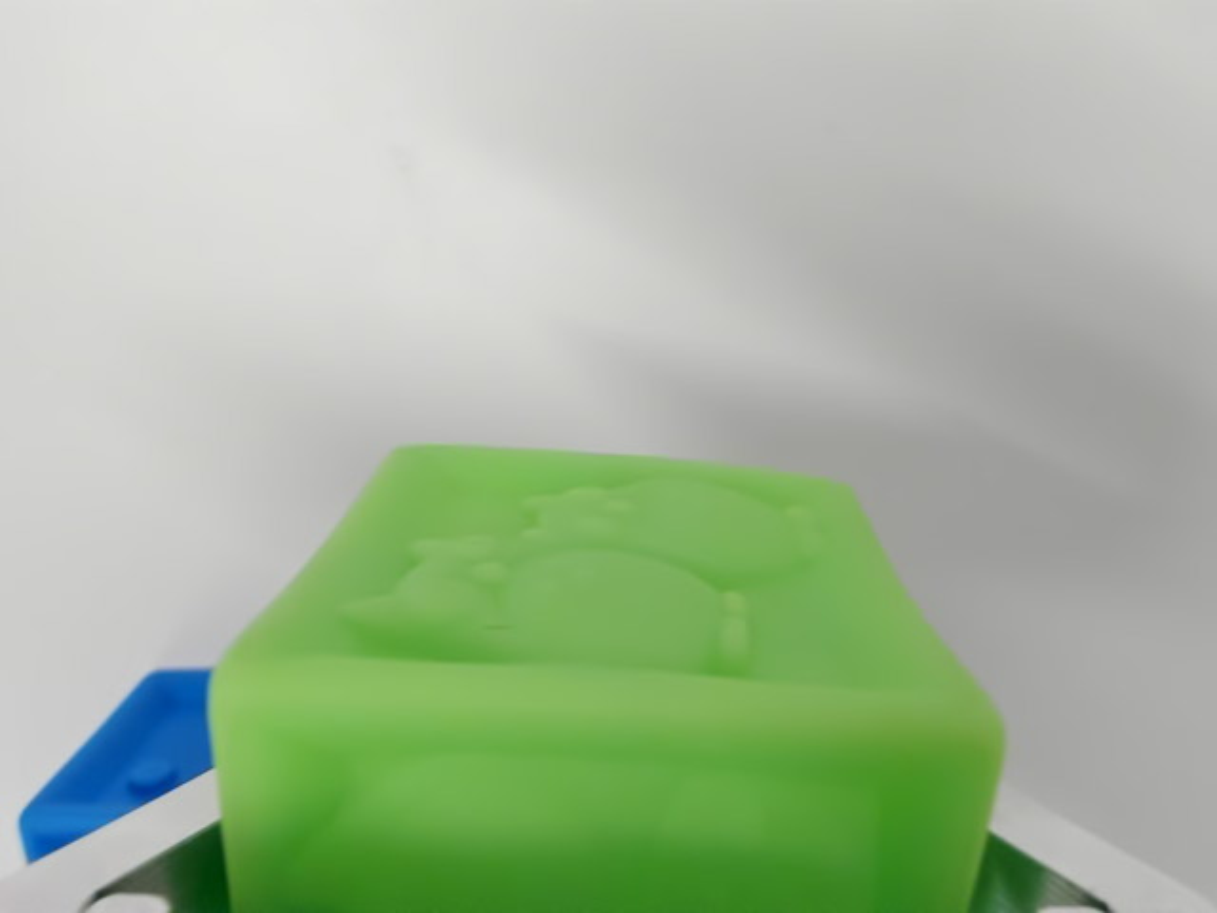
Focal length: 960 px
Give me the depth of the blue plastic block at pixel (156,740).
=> approximately 19.6 cm
